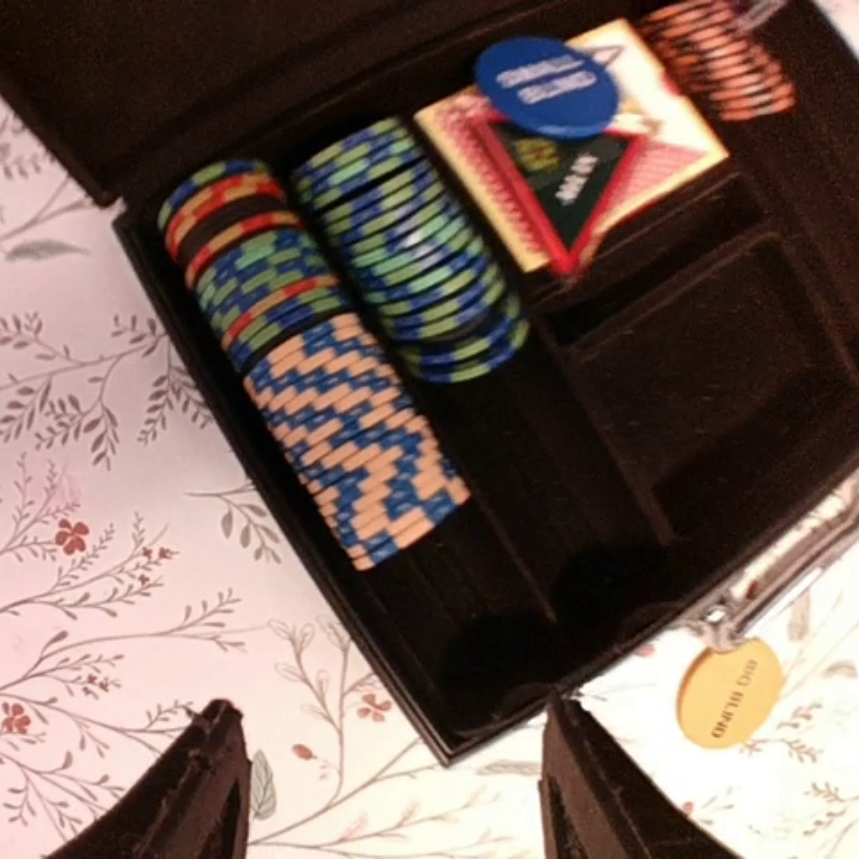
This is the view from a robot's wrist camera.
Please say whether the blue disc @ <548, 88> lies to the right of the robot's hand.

yes

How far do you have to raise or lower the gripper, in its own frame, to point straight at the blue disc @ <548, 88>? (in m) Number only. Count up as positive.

0.109

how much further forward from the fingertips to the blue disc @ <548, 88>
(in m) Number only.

0.135

